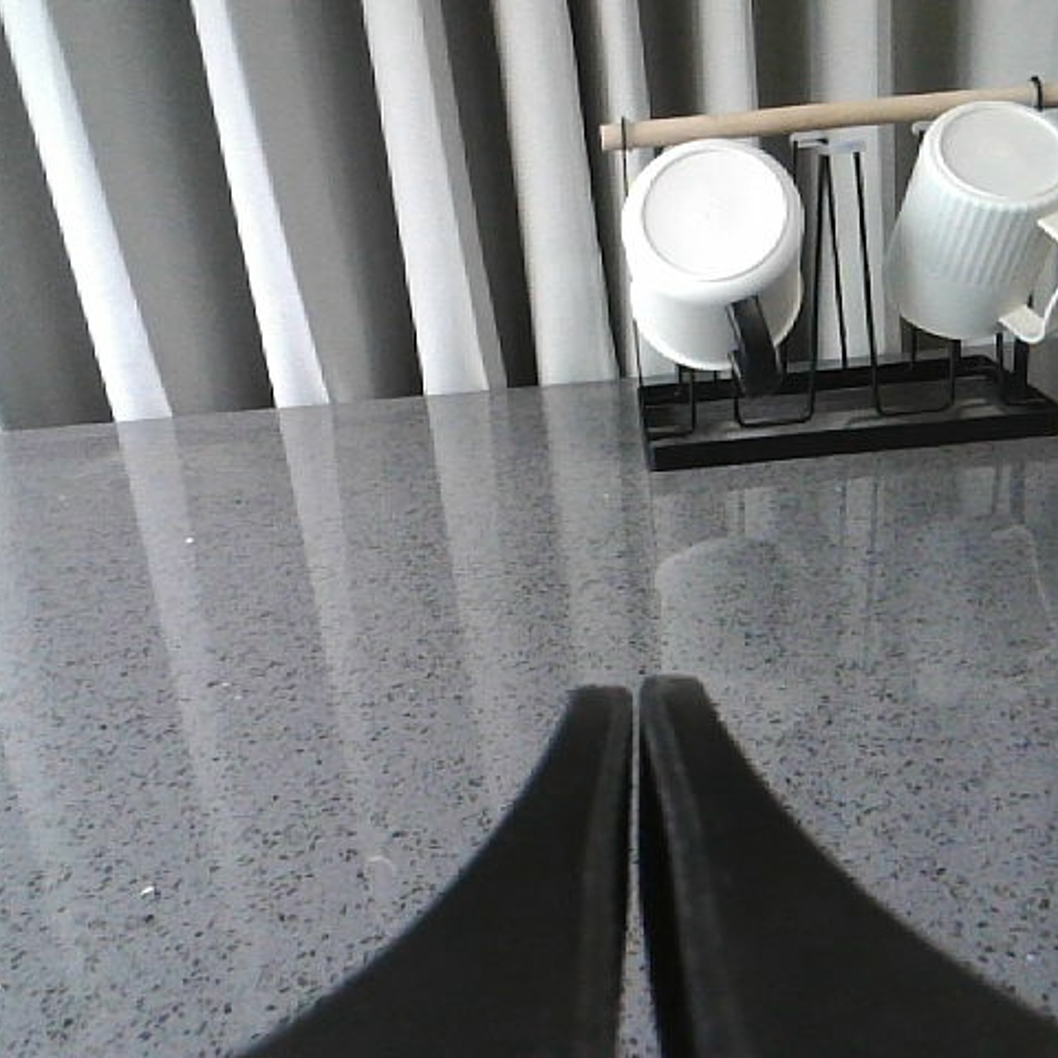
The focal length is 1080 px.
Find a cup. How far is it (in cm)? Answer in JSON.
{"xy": [981, 219], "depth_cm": 52.6}
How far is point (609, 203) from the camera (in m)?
0.755
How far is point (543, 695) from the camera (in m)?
0.378
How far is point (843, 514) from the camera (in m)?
0.511
